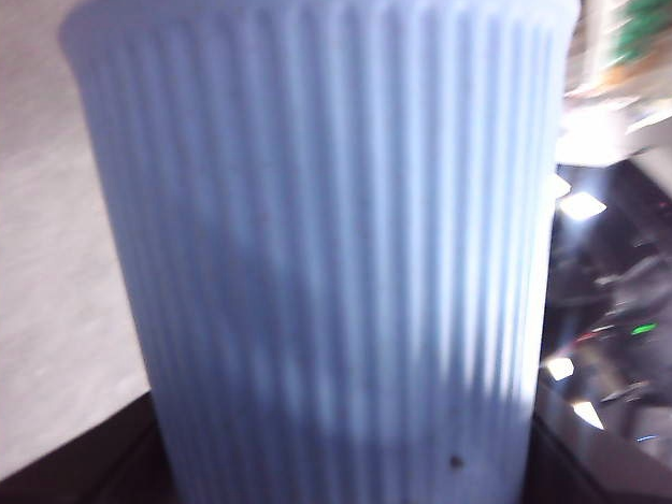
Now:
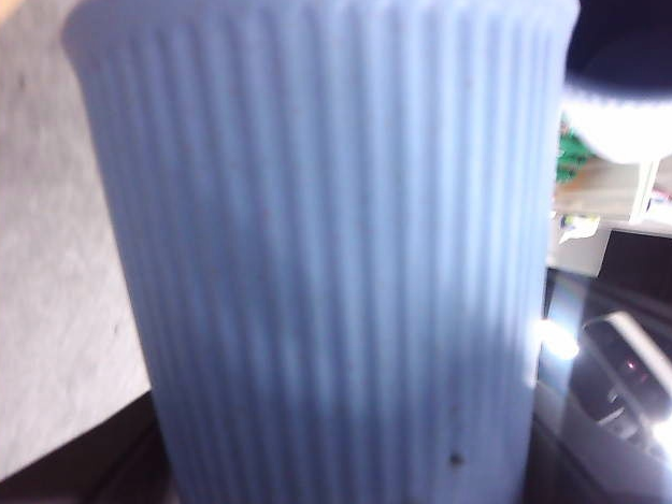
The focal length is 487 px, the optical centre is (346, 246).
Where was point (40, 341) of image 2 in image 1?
[36, 236]
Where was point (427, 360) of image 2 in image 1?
moved
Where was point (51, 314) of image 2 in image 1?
[42, 210]
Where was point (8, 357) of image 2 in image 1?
[2, 248]
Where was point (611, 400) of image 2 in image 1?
[637, 249]
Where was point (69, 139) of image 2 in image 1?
[19, 27]
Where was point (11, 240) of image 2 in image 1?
out of view
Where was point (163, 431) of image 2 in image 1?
on the gripper
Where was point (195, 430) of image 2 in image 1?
on the gripper
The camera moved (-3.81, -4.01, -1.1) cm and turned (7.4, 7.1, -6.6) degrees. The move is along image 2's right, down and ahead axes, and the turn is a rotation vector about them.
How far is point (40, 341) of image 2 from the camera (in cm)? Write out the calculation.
In image 1: (36, 236)
Lens distortion: small
Corrected for the turn = (36, 236) rotated by (-7.4, -7.1, 6.6) degrees = (-57, 258)
Disparity in x = -57 - 40 = -97 px
Pixels from centre = -57 - 346 = -403 px
Depth = (focal length * move right - pixels from centre * move ahead) / disparity = (487 * (-3.81) - (-403) * (-1.1)) / (-97) = (-1855.47 - 443.3) / (-97) = -2298.77 / (-97) = 23.7 cm
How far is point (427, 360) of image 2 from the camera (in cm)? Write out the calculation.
In image 1: it moved, so can't triangulate
Depth by eye ~ 6.1 cm
